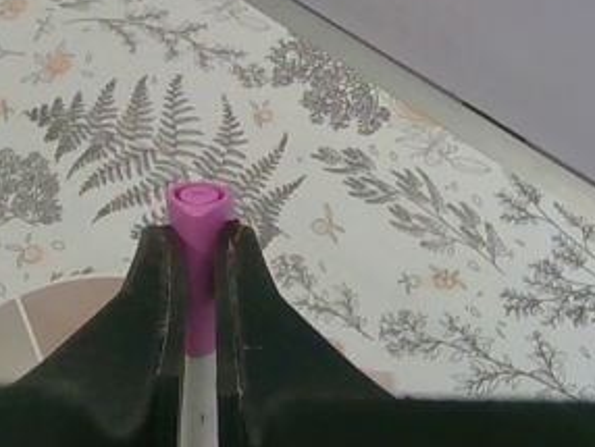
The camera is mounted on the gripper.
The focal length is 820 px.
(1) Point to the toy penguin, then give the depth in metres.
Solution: I can't tell, because I don't see any toy penguin.
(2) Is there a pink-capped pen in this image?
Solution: Yes.
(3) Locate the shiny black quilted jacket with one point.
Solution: I don't see the shiny black quilted jacket anywhere in the frame.
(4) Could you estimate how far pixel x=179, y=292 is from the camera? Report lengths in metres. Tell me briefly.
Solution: The camera is 0.110 meters from pixel x=179, y=292.
